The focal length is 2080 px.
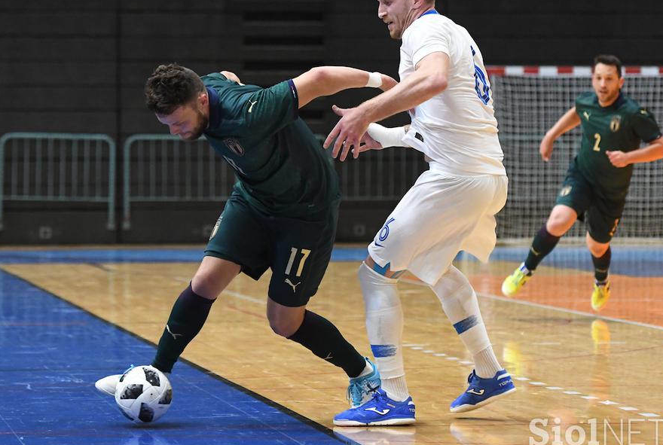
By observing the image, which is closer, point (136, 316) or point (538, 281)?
point (136, 316)

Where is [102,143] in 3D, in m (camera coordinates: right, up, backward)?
(-3.48, 1.20, -31.56)

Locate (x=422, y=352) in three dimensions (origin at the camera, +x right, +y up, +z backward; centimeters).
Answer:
(54, -77, -1237)

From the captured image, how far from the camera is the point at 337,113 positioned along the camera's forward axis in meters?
8.13

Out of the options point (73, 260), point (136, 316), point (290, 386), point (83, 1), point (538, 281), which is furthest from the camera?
point (83, 1)

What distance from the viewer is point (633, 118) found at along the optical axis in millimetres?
16427

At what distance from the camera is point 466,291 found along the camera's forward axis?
29.5 ft

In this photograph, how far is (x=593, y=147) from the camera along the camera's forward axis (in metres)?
16.6

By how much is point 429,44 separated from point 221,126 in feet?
2.82

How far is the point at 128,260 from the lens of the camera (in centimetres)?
2629

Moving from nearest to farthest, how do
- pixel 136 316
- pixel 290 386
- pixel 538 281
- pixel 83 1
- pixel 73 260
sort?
1. pixel 290 386
2. pixel 136 316
3. pixel 538 281
4. pixel 73 260
5. pixel 83 1

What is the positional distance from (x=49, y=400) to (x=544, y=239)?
25.2 ft

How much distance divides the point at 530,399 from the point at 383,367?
1210 mm

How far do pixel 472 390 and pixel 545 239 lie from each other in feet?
25.2

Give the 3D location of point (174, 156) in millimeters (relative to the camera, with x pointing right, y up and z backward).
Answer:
(-2397, 1000, -31785)

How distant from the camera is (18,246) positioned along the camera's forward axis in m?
31.1

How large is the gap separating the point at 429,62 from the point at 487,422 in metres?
1.66

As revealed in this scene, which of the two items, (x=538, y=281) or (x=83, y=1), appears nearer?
(x=538, y=281)

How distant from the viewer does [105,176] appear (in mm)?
31533

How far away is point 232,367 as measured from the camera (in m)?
11.2

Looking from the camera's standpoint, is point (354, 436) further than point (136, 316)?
No

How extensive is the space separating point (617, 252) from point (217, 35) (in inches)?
280

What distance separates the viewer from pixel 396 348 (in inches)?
339
